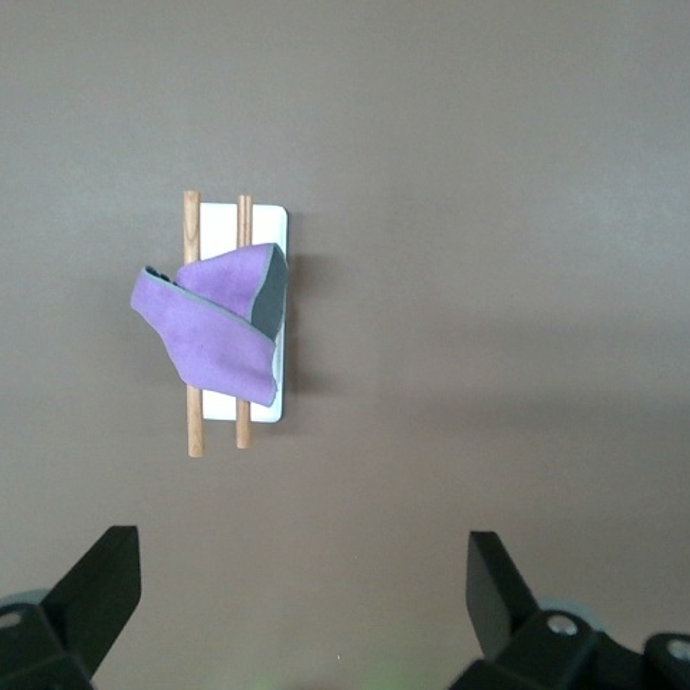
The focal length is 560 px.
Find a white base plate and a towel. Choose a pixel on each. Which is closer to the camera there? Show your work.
White base plate: at (216, 216), depth ≈ 60.4 cm
Towel: at (216, 316), depth ≈ 49.2 cm
Compare the depths: 49.2 < 60.4
Answer: towel
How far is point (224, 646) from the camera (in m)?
0.69
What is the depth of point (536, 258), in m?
0.61
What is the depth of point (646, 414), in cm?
62.9
